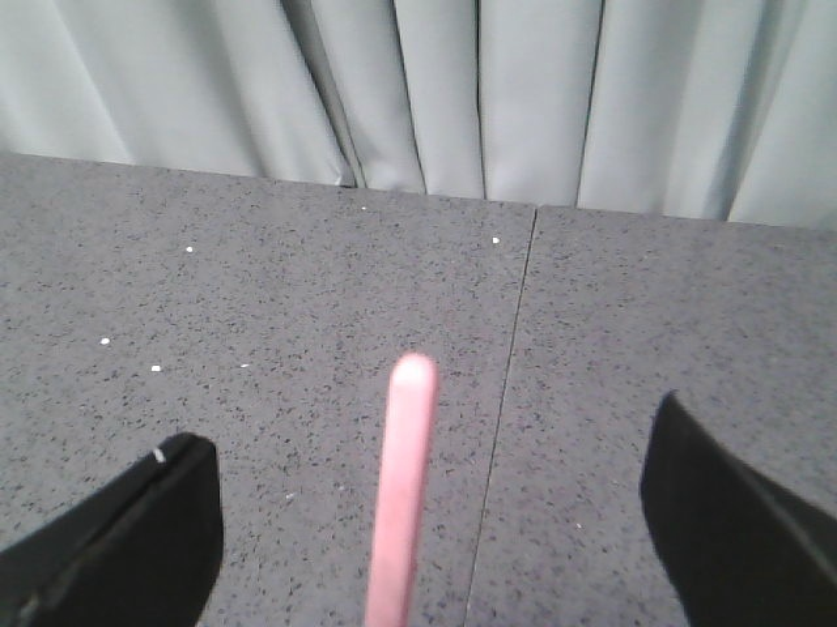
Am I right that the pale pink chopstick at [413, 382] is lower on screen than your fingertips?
no
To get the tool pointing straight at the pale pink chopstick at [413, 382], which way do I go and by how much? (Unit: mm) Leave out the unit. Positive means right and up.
-3, 22
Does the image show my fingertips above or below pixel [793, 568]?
above
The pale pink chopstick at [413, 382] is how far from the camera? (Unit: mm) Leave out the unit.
103
